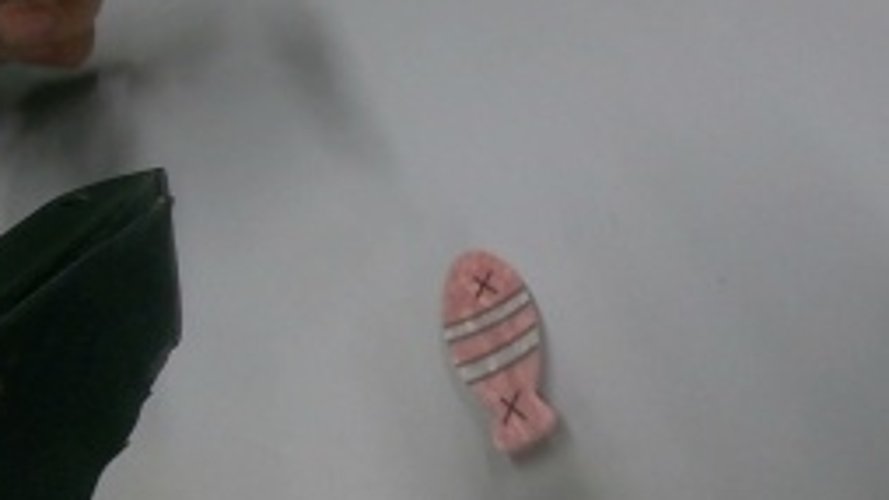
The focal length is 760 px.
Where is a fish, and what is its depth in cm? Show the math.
Pixel: (491, 316)
Opposite edges: (453, 366), (539, 337)
Span in pixels = √((539 - 453)² + (366 - 337)²) = 91 px
True span ≈ 2.3 cm
Depth = focal length · true span / span in pixels = 760 · 2.3 / 91 = 19.2 cm
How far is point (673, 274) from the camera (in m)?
0.196
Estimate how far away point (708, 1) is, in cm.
26.8
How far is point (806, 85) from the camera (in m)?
0.233
